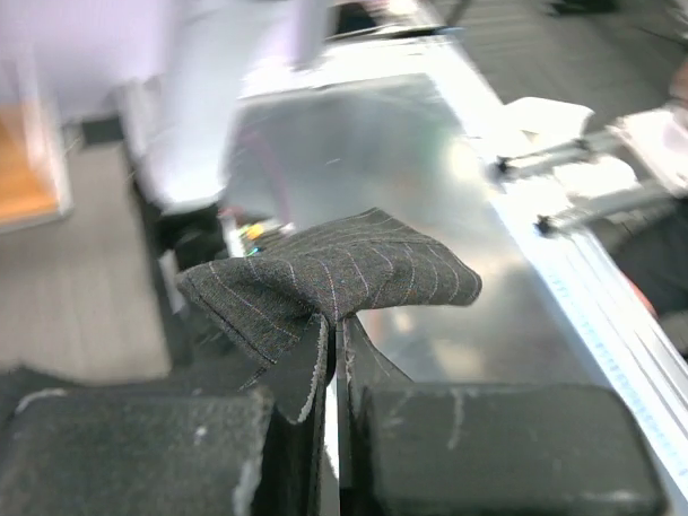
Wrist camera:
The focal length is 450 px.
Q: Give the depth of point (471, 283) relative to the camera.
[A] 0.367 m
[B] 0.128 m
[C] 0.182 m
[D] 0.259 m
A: C
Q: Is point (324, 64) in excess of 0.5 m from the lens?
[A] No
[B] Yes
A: B
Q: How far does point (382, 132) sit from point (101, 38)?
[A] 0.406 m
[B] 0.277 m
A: A
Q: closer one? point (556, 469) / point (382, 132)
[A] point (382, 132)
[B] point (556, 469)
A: B
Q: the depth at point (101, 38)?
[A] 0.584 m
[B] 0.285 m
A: A
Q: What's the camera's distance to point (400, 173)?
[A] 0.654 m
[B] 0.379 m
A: A
